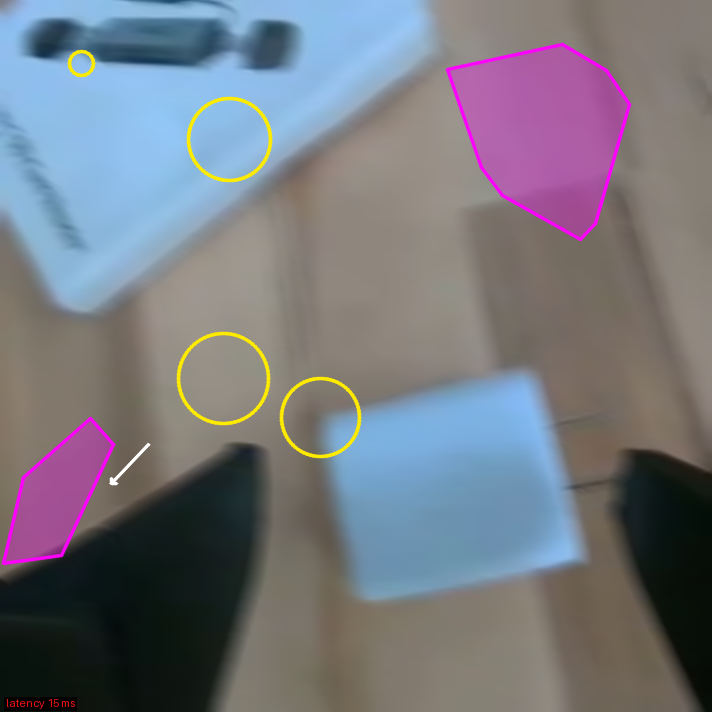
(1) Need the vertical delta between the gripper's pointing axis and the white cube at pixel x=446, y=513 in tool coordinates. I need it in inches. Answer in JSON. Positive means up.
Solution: {"up_in": -0.6}
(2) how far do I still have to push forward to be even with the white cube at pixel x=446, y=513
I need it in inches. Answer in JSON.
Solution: {"result_in": 0.4}
